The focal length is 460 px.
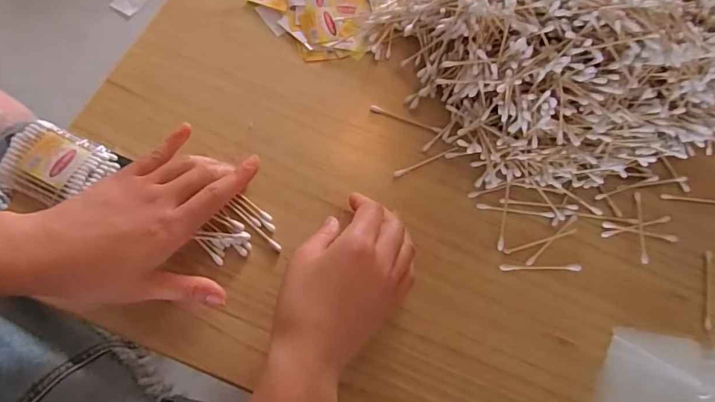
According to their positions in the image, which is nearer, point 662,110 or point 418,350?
point 418,350

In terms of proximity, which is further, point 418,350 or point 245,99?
point 245,99

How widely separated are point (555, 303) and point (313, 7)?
0.355 meters

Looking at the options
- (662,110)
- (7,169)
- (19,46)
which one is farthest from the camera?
(19,46)

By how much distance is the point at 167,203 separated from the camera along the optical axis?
31.4cm

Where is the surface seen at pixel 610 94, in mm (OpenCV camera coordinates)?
(209, -89, 384)

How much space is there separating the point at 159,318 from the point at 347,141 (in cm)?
21.2

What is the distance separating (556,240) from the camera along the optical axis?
0.399 meters

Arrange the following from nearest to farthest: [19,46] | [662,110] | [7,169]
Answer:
[7,169]
[662,110]
[19,46]

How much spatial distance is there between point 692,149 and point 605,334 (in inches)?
8.37

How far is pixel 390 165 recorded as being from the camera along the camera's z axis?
0.407 m

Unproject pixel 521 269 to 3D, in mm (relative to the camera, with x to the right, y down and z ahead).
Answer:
(136, 57, 387)

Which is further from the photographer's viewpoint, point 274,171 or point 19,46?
point 19,46

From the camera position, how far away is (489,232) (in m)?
0.397

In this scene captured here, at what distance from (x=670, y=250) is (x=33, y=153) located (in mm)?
545

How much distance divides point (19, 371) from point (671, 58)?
0.540 meters

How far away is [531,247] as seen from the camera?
393mm

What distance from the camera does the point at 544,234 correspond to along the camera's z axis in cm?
40.0

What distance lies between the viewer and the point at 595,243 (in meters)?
0.404

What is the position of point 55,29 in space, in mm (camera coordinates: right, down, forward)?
(-695, -395, 1012)

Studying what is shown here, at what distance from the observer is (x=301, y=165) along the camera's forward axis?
0.397 meters

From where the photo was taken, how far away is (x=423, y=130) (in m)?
0.424

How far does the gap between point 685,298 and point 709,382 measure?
0.245 feet
